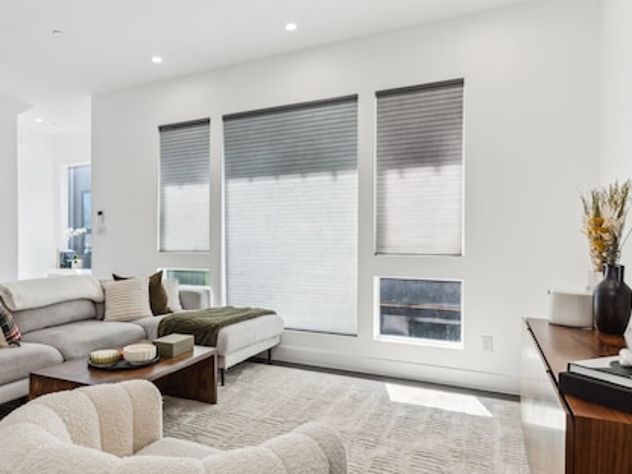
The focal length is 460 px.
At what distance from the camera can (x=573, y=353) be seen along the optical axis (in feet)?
6.69

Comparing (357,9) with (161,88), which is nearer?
(357,9)

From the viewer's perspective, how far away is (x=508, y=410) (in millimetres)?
3388

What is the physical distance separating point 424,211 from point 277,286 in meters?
1.58

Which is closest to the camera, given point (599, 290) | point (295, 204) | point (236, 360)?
point (599, 290)

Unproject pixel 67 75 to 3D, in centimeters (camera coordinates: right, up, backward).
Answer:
(-281, 184, -482)

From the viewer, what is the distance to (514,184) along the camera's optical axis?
385 cm

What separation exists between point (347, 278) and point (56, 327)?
2587 mm

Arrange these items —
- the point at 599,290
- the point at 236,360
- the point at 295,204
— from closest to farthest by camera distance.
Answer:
the point at 599,290
the point at 236,360
the point at 295,204

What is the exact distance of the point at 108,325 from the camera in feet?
12.0

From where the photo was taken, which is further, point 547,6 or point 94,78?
point 94,78

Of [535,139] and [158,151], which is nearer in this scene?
[535,139]

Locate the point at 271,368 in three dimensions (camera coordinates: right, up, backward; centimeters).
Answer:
(-43, -121, -418)

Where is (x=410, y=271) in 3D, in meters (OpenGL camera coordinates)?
(0.80, -0.30, -4.12)

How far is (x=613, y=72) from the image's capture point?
3272 millimetres

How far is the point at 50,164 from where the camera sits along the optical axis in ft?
24.6

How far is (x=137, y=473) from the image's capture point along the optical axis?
0.77 m

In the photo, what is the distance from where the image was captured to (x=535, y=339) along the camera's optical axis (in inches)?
92.4

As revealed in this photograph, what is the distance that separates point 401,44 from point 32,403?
3.99 meters

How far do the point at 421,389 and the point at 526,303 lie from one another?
105cm

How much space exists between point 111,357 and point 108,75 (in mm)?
3636

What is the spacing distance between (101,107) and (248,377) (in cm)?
390

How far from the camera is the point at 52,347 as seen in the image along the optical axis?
3.05m
